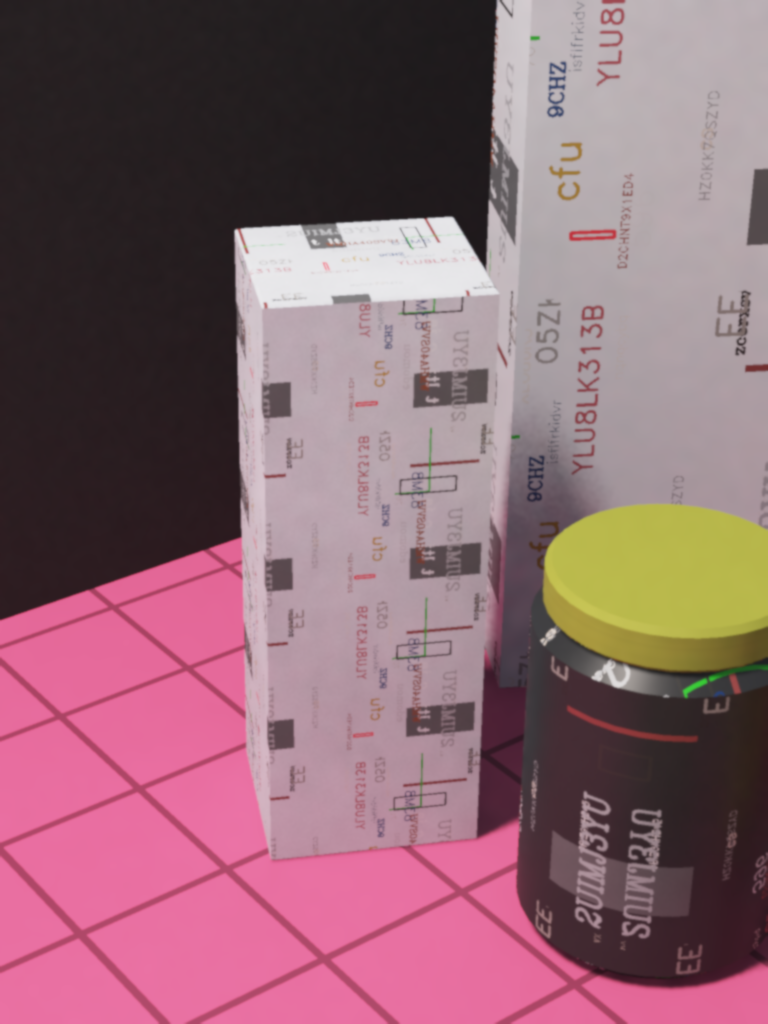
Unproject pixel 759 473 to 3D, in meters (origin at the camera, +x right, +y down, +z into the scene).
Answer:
(0.139, -0.014, 0.769)

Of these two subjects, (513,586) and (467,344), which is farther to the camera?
(513,586)

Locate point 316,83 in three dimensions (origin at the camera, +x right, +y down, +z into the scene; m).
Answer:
(-0.027, -0.171, 0.829)

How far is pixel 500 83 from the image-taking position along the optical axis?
2.393 feet

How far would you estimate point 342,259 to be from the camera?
64.0cm

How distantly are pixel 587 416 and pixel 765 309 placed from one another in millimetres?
73

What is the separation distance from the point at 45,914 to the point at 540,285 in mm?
270

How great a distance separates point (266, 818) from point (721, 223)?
0.845ft

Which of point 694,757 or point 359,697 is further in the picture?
point 359,697

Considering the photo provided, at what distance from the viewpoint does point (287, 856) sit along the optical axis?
70.5 centimetres

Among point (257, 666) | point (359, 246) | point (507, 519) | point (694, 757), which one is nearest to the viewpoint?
point (694, 757)

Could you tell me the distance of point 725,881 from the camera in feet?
2.080

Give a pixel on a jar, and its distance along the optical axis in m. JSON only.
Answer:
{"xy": [648, 742], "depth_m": 0.606}

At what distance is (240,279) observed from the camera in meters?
0.657

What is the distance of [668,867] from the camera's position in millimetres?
627

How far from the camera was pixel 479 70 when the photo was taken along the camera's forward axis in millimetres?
879

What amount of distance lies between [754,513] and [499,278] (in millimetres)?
131

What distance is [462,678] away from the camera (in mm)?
683
